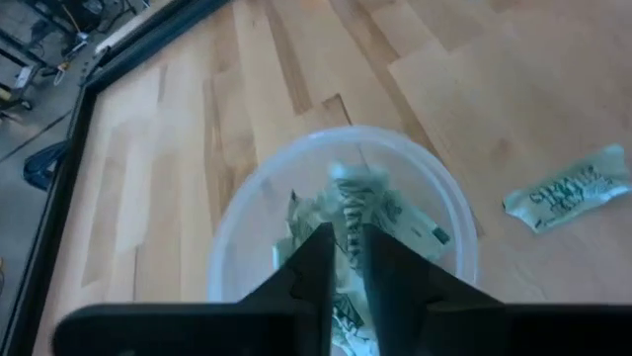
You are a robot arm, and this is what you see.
Q1. Looking at this photo, would you say the spot at (81, 82) is nearer to the camera than the spot at (381, 204)? Write 1 for yes and 0 for no.
A1. 0

Q2. How far back from the lens is the spot at (191, 50)? No need to be exact.
A2. approximately 17 in

Q3. Identify the one closer to the camera: the spot at (515, 51) or the spot at (124, 186).
A3. the spot at (515, 51)

Q4. Compute the depth of the spot at (367, 178) in camera coordinates. No need to be exact.
A4. approximately 5 in

Q5. Give me the range from the camera to the spot at (458, 156). No need to be exact.
A5. approximately 8 in

